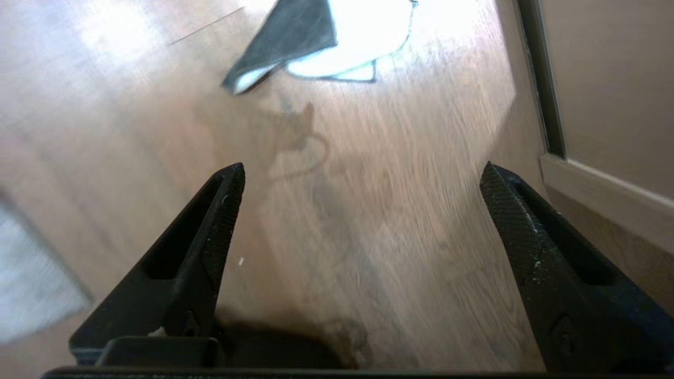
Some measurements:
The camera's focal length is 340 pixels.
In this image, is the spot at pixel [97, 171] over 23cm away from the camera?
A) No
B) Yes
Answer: B
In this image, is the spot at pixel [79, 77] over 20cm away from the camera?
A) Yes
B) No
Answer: A
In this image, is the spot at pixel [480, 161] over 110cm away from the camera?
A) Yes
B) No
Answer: B
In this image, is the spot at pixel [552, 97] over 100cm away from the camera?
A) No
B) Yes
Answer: A
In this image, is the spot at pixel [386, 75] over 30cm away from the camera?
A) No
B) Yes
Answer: B
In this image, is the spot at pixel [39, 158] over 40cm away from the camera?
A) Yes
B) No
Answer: A
